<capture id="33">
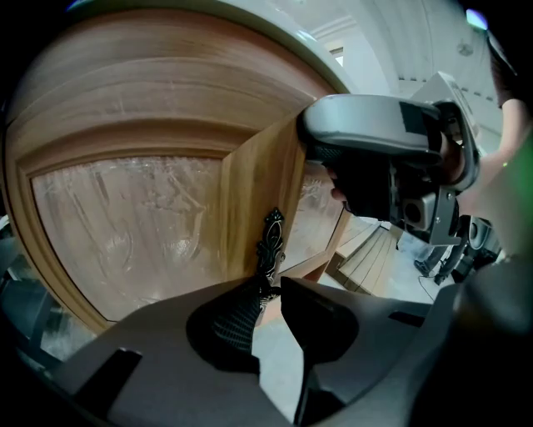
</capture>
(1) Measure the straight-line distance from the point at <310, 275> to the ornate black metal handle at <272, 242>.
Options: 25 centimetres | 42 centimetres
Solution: 42 centimetres
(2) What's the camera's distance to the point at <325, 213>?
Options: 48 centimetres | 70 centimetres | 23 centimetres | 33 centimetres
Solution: 23 centimetres
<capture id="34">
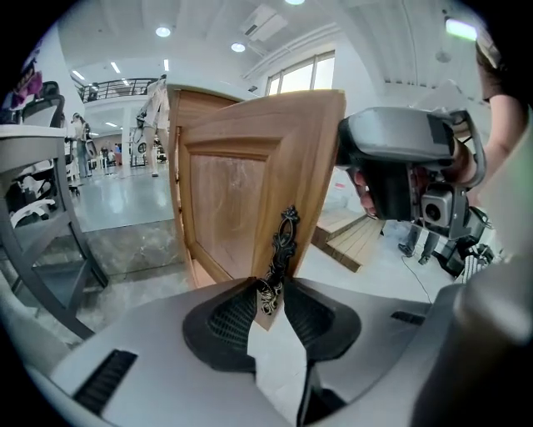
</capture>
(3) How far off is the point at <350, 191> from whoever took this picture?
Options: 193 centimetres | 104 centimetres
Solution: 193 centimetres
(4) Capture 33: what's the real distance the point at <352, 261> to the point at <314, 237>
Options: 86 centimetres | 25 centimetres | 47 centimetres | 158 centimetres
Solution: 86 centimetres
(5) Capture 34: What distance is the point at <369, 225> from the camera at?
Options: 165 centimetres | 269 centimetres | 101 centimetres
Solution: 165 centimetres
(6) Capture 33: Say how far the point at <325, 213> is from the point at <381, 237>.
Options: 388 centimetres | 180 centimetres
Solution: 180 centimetres
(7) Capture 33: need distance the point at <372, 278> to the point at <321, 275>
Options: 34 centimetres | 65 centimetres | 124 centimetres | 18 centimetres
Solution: 65 centimetres
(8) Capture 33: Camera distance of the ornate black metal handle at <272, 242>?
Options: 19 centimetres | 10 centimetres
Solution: 10 centimetres
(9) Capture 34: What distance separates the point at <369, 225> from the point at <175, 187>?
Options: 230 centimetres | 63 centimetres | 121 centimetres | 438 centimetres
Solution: 230 centimetres
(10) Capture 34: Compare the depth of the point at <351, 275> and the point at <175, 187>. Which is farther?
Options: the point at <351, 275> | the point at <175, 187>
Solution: the point at <351, 275>
